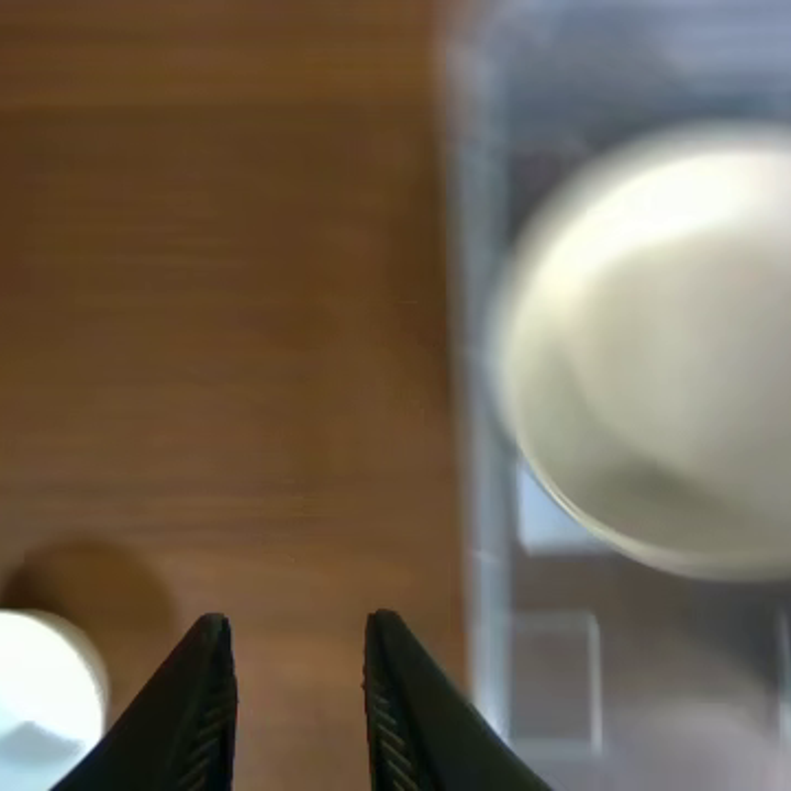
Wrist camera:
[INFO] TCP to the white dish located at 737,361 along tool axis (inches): 10.4
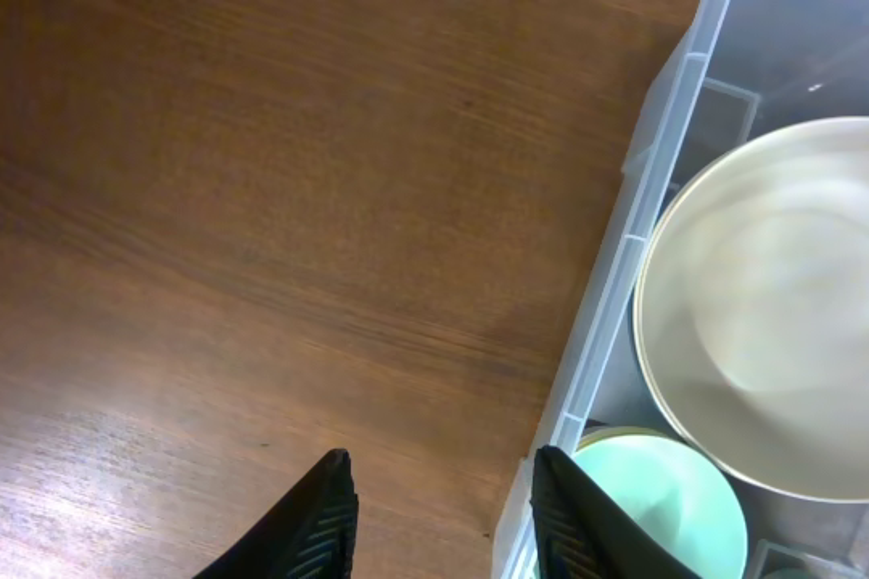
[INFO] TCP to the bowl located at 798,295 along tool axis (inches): 8.7
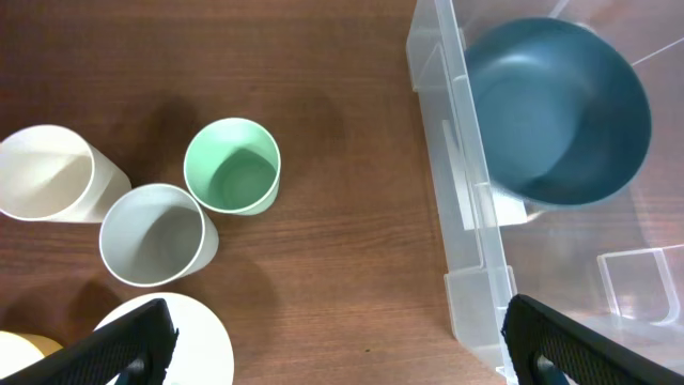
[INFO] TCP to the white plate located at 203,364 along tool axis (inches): 5.4
